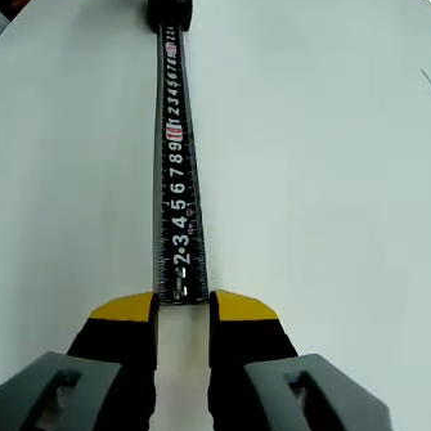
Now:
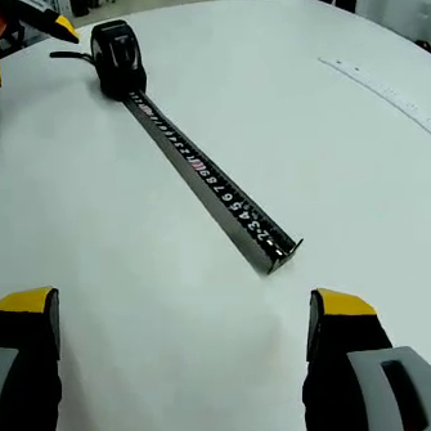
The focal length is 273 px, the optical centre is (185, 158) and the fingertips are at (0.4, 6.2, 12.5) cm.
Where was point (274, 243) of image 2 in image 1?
[186, 276]
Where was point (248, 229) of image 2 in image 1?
[170, 242]
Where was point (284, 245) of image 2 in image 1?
[196, 286]
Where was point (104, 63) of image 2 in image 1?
out of view
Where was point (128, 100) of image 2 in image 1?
[159, 34]
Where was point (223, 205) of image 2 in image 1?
[162, 196]
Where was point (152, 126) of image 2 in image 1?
[162, 70]
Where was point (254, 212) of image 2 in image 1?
[192, 224]
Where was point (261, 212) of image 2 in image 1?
[200, 230]
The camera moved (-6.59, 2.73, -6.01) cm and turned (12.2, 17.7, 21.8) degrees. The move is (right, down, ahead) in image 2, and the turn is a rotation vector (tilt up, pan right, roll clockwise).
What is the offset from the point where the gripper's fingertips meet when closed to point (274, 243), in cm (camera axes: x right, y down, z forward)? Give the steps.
Match in image 1: (186, 276)
Lens distortion: significant, but it mostly cancels in the depth
With the camera's turn undone = (186, 276) rotated by (-12.2, -17.7, -21.8) degrees = (160, 362)
Disparity in y = 362 − 243 = 119 px
Pixels from centre = 362 − 158 = 204 px
Depth = (focal length × move down − pixels from centre × move ahead) / disparity = (273 × 2.73 − 204 × (-6.01)) / 119 = (745.29 − (-1226.04)) / 119 = 1971.33 / 119 = 16.6 cm
Right of the camera ≈ 5.8 cm
Down from the camera ≈ 5.5 cm
From the fingertips = (right, down, depth) − fingertips = (5.8, 5.5, 16.6) − (0.4, 6.2, 12.5) = (5.4, -0.7, 4.1) cm
Would closing now pinch that exact spot? no
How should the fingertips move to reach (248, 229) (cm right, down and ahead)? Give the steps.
Match in image 1: (170, 242)
Lens distortion: small
With the camera's turn undone = (170, 242) rotated by (-12.2, -17.7, -21.8) degrees = (128, 333)
Disparity in x = 128 − 248 = -120 px
Pixels from centre = 128 − 185 = -57 px
Depth = (focal length × move right − pixels from centre × move ahead) / disparity = (273 × (-6.59) − (-57) × (-6.01)) / (-120) = (-1799.07 − 342.57) / (-120) = -2141.64 / (-120) = 17.8 cm
Right of the camera ≈ 4.3 cm
Down from the camera ≈ 4.9 cm
From the fingertips = (right, down, depth) − fingertips = (4.3, 4.9, 17.8) − (0.4, 6.2, 12.5) = (3.9, -1.3, 5.3) cm
Would closing now pinch that exact spot? no
